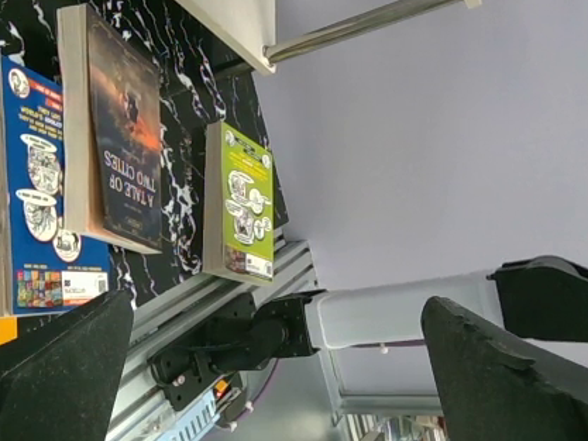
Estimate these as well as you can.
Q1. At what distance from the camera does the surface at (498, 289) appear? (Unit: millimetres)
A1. about 474 mm

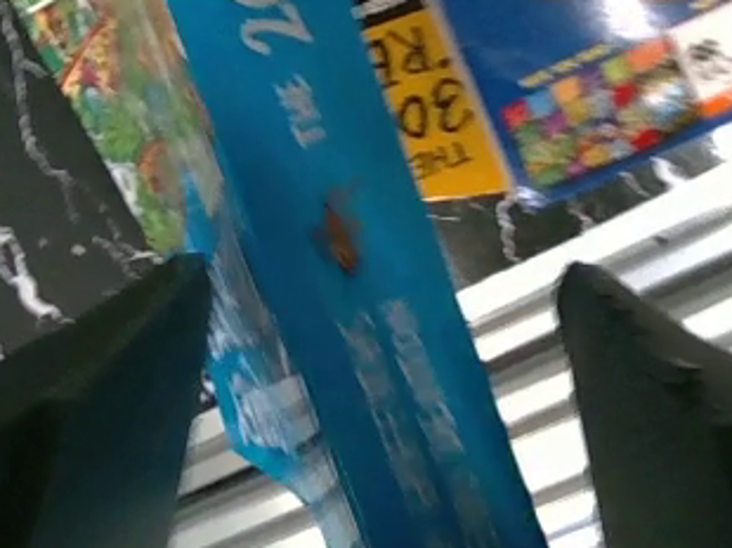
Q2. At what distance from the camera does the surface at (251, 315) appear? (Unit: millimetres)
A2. about 121 mm

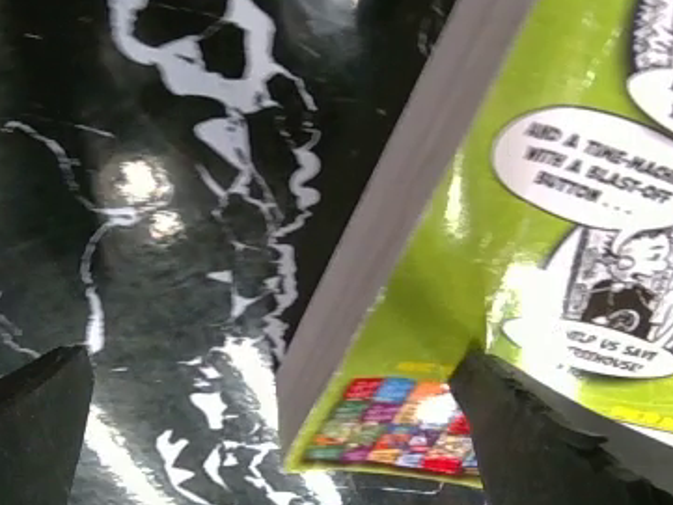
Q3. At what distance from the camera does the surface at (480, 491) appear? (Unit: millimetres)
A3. about 218 mm

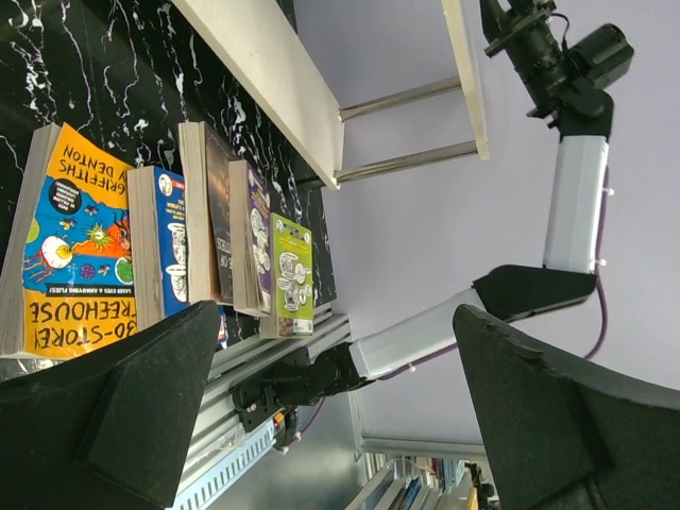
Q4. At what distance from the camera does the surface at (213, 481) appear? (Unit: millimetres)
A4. about 505 mm

